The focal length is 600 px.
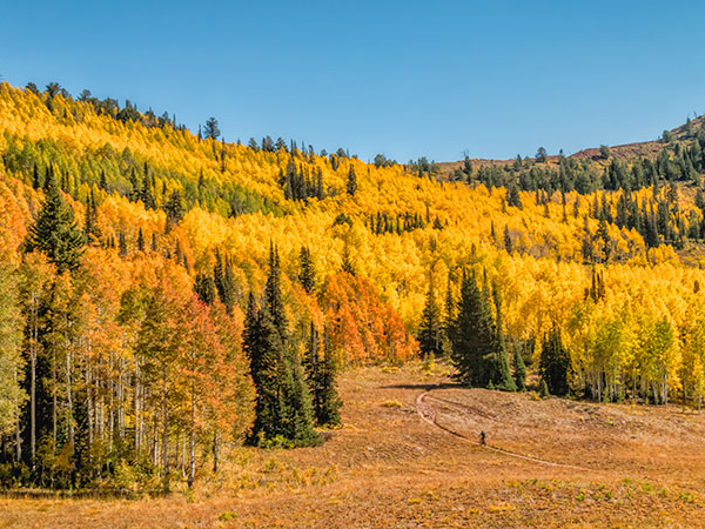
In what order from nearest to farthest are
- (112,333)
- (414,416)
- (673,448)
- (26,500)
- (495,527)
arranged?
(495,527) → (26,500) → (112,333) → (673,448) → (414,416)

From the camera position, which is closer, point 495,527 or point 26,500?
point 495,527

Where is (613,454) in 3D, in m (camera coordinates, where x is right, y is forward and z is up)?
(22.07, 48.84, -16.02)

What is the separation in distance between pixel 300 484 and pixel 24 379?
19070mm

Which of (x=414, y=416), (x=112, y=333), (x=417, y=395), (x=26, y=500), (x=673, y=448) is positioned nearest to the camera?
(x=26, y=500)

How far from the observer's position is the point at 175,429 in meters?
38.7

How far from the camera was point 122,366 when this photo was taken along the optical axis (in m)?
44.5

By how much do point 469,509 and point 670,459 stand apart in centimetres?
2676

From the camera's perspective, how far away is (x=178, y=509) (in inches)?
1288

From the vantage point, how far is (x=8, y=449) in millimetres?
43593

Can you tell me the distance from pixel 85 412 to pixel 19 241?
138 ft

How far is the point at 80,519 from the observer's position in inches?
1170

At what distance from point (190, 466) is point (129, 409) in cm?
845

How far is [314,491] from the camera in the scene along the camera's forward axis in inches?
1456

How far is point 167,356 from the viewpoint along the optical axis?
1478 inches

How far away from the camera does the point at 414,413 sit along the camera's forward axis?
63905 mm

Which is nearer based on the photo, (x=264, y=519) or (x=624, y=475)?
(x=264, y=519)

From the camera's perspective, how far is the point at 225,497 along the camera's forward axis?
36.5 meters

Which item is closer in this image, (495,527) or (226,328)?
(495,527)

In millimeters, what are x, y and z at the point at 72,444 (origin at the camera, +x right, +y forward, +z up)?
(-18151, 40947, -11780)

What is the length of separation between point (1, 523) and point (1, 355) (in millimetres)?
12690

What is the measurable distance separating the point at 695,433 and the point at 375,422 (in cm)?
3290

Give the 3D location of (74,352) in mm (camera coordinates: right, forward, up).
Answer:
(-18860, 42894, -5993)
